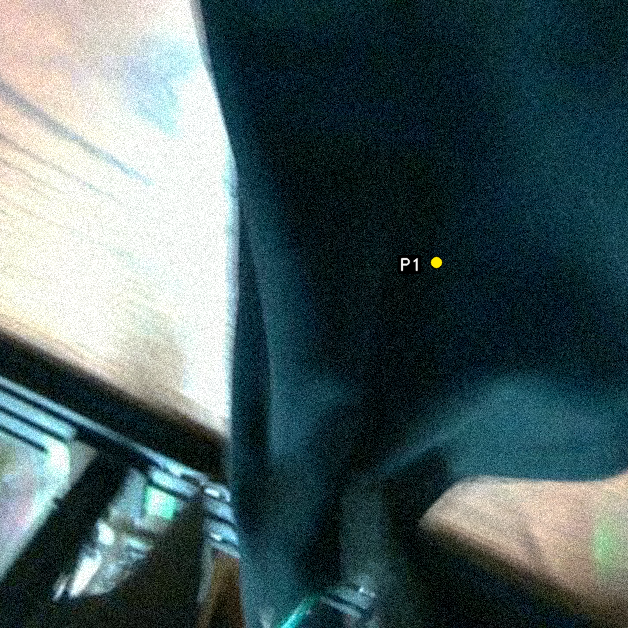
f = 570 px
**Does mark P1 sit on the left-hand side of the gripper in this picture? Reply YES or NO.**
NO

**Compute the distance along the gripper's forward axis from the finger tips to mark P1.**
87 millimetres

